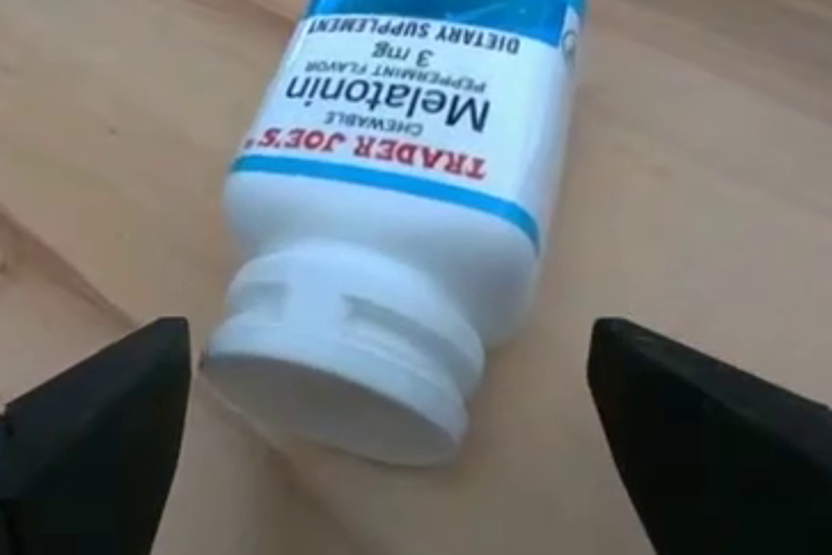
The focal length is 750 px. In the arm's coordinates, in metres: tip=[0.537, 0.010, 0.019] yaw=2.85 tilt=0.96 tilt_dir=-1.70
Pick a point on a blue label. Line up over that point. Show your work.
Blue label: at (409, 124)
Going straight down, the gripper lands at: (400, 343)
Error right in the image ≈ 0.005 m
Error up in the image ≈ 0.029 m
Image right, in the arm's axes = (cos(yaw), sin(yaw)) = (cos(2.85), sin(2.85)) = (-0.958, 0.287)
Image up, in the arm's axes = (-sin(yaw), cos(yaw)) = (-0.287, -0.958)
Move = error right × image right + error up × image up = 0.005 × (-0.958, 0.287) + 0.029 × (-0.287, -0.958) = (-0.013, -0.026) m
Goal = tip + move = (0.537, 0.010) + (-0.013, -0.026) = (0.524, -0.016) m
Length of the move = √((-0.013)² + (-0.026)²) = 0.029 m
Already lined up (within 0.02 m)? 0.029 ≥ 0.02, so no
